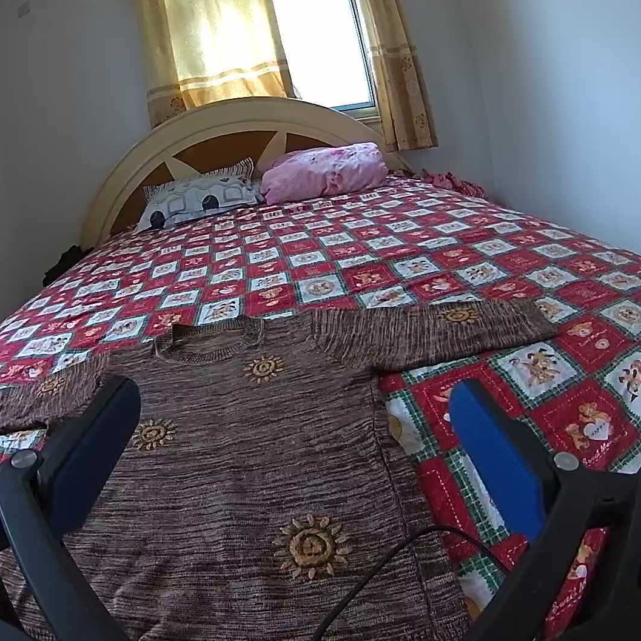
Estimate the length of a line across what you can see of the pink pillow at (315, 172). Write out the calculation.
Real span ~ 53.2 cm
Edge pixels: (261, 181), (384, 162)
Span in the image = sqrt((384 - 261)**2 + (181 - 162)**2) = 124 px
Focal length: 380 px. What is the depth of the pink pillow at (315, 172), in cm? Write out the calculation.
Depth = focal length * real span / span in the image = 380 * 53.2 / 124 = 163.0 cm
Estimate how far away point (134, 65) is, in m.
1.60
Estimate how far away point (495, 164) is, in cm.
189.2
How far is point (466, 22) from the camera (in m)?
1.62
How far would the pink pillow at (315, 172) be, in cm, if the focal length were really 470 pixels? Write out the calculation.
Depth = focal length * real span / span in the image = 470 * 53.2 / 124 = 201.6 cm
